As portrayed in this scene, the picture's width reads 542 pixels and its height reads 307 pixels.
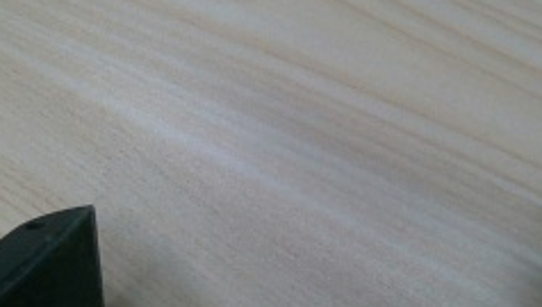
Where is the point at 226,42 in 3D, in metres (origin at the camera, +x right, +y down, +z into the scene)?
(-0.011, -0.029, 0.132)

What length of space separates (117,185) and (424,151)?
0.070 m

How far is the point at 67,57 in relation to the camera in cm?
13.1

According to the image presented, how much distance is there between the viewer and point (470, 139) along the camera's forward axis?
114 millimetres

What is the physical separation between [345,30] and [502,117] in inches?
1.80

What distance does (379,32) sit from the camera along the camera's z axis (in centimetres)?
13.2

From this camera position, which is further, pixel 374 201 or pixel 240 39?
pixel 240 39

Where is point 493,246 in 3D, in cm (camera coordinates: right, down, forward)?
(4.6, 1.9, 10.0)

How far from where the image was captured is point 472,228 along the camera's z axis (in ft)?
0.337

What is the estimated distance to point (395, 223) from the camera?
10.4cm

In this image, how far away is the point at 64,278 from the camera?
70 mm

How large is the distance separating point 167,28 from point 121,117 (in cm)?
3.0

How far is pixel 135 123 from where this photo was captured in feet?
0.393

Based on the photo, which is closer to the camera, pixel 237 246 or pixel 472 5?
pixel 237 246

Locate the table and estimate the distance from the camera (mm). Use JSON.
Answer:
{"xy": [317, 87], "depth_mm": 124}

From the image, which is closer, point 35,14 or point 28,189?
point 28,189

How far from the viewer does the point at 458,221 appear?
4.08 inches

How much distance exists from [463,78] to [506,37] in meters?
0.019
